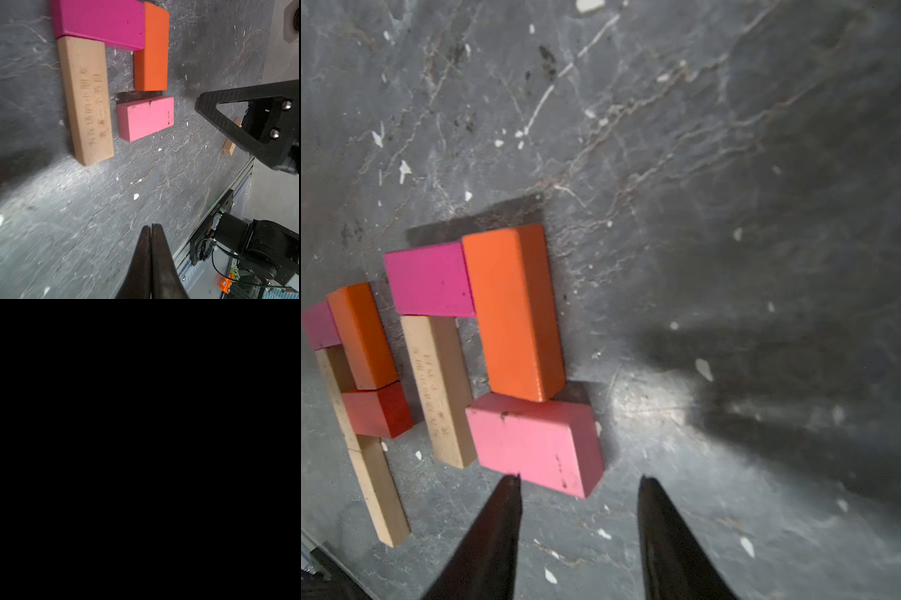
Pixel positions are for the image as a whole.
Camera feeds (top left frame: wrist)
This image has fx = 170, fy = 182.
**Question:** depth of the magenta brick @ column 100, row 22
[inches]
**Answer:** About 4 in.

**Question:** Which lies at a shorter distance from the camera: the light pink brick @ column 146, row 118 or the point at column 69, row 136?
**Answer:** It's the point at column 69, row 136.

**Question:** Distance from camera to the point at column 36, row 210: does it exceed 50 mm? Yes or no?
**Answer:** Yes

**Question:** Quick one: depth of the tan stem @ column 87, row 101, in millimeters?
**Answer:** I'd estimate 104 mm.

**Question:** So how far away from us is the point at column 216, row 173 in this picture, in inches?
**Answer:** Depth: 13 in.

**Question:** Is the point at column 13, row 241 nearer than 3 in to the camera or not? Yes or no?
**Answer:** No

